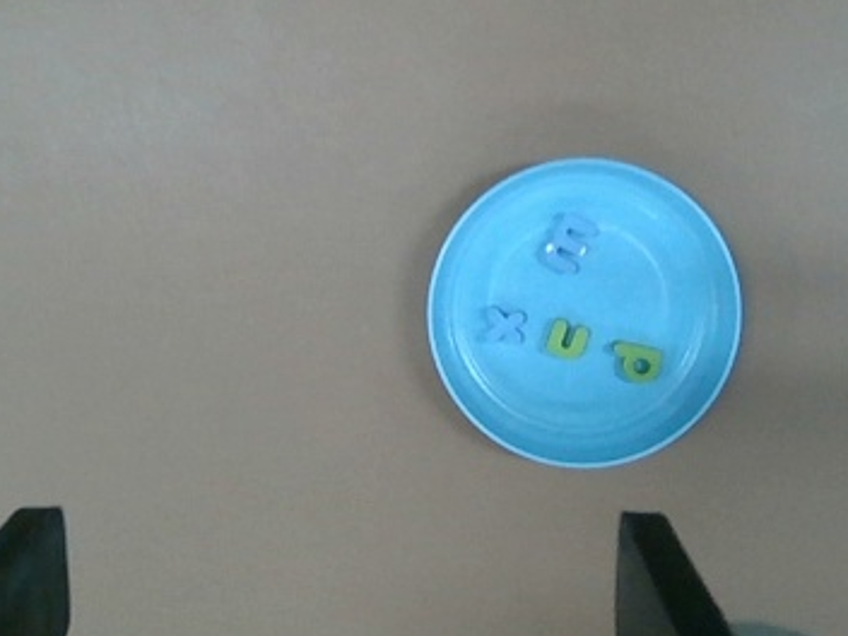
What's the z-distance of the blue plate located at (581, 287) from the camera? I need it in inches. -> 24.4
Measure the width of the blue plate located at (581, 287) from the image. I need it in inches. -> 7.8
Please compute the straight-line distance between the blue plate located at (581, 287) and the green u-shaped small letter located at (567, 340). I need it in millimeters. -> 36
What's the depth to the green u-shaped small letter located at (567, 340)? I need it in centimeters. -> 61.6
